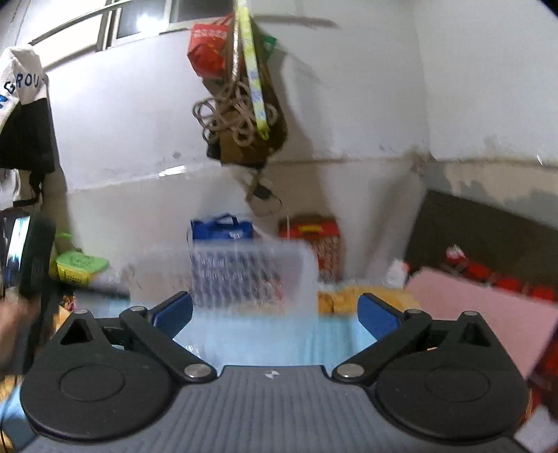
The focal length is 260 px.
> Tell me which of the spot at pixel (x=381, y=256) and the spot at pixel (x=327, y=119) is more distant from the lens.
spot at pixel (x=381, y=256)
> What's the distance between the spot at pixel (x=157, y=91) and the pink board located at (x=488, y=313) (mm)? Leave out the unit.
1383
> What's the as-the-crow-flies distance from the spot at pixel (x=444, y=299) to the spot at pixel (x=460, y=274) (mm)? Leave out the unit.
131
